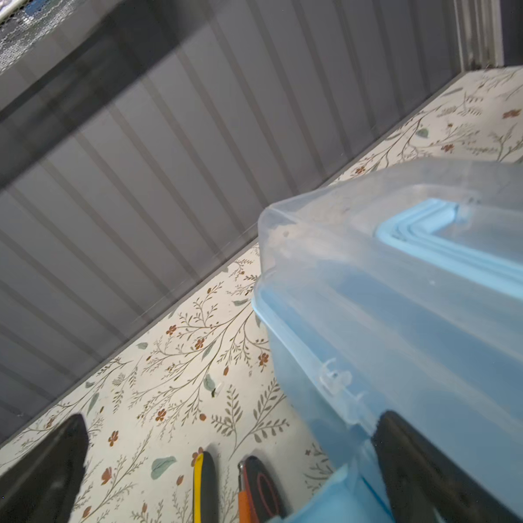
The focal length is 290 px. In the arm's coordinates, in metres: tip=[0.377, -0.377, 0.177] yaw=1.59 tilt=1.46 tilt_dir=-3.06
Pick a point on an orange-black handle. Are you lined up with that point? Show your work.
Orange-black handle: at (259, 489)
Spot straight below the gripper: below the picture
Gap right in the picture: about -0.060 m
Gap up in the picture: about 0.041 m
Picture right, in the arm's axes = (cos(yaw), sin(yaw)) = (cos(1.59), sin(1.59)) = (-0.019, 1.000)
Picture up, in the arm's axes = (-sin(yaw), cos(yaw)) = (-1.000, -0.019)
Move = gap right * picture right + gap up * picture up = -0.060 * (-0.019, 1.000) + 0.041 * (-1.000, -0.019) = (-0.040, -0.061) m
Goal = tip + move = (0.377, -0.377) + (-0.040, -0.061) = (0.337, -0.438) m
Distance to move = sqrt((-0.040)^2 + (-0.061)^2) = 0.073 m
Lined up (within 0.02 m)? 0.073 >= 0.02, so no
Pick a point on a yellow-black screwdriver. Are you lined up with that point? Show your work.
Yellow-black screwdriver: at (204, 489)
Spot straight below the gripper: below the picture
Gap right in the picture: about -0.112 m
Gap up in the picture: about 0.053 m
Picture right, in the arm's axes = (cos(yaw), sin(yaw)) = (cos(1.59), sin(1.59)) = (-0.019, 1.000)
Picture up, in the arm's axes = (-sin(yaw), cos(yaw)) = (-1.000, -0.019)
Move = gap right * picture right + gap up * picture up = -0.112 * (-0.019, 1.000) + 0.053 * (-1.000, -0.019) = (-0.051, -0.113) m
Goal = tip + move = (0.377, -0.377) + (-0.051, -0.113) = (0.326, -0.490) m
Distance to move = sqrt((-0.051)^2 + (-0.113)^2) = 0.124 m
Lined up (within 0.02 m)? 0.124 >= 0.02, so no
